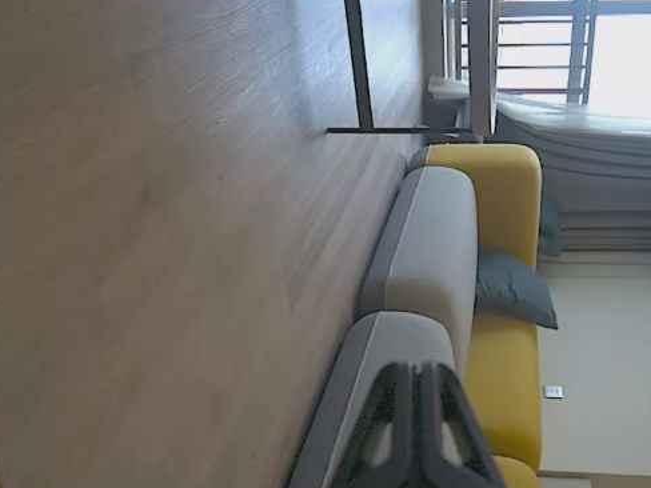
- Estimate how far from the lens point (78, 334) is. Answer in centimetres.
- 81 cm.
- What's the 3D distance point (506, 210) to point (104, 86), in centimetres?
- 227 cm.
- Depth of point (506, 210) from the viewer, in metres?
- 2.87 m.
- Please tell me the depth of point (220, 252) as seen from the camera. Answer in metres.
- 1.18 m.
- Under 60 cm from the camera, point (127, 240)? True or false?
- False.
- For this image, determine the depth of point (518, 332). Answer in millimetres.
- 2635 mm.
